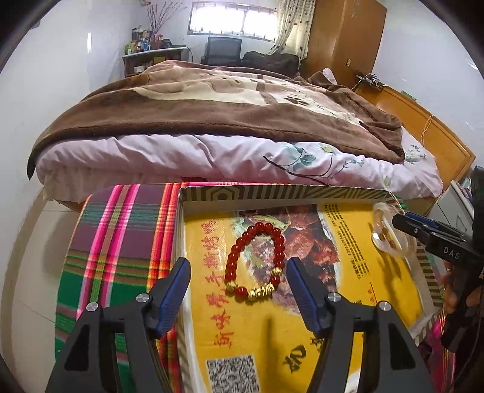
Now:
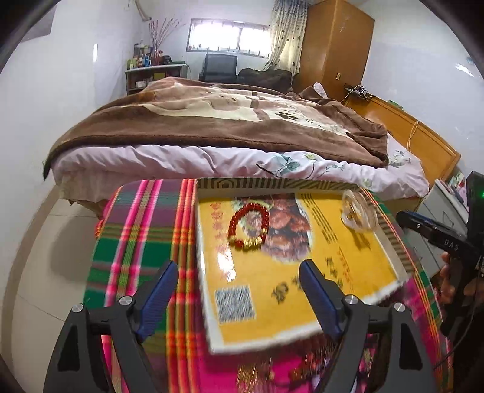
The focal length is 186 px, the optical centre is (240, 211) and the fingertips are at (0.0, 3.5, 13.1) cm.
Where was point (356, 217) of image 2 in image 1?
[389, 237]
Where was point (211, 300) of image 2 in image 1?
[201, 372]
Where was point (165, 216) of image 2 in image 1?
[139, 242]
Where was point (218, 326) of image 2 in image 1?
out of view
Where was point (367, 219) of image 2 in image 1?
[405, 240]
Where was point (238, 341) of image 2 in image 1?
out of view
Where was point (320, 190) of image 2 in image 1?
[348, 199]
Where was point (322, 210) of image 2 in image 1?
[350, 228]
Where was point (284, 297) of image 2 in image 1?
[300, 362]
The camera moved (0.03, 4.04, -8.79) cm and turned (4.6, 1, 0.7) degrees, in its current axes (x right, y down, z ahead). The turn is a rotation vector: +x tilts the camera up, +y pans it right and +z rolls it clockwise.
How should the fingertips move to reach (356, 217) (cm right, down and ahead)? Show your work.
In image 1: (389, 237)
Lens distortion: too large to triangulate
Depth ≈ 27.9 cm
Right of the camera ≈ 20.3 cm
Down from the camera ≈ 1.0 cm
From the fingertips = (right, down, depth) − fingertips = (20.3, 1.0, 27.9) − (0.0, 3.5, 13.1) = (20.3, -2.5, 14.8) cm
Between the fingers? no
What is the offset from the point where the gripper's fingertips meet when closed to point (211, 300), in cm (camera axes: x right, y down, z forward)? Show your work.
In image 1: (201, 372)
Lens distortion: too large to triangulate
Depth ≈ 18.0 cm
Right of the camera ≈ -3.0 cm
Down from the camera ≈ 9.5 cm
From the fingertips = (right, down, depth) − fingertips = (-3.0, 9.5, 18.0) − (0.0, 3.5, 13.1) = (-3.0, 6.0, 4.9) cm
Between the fingers? no
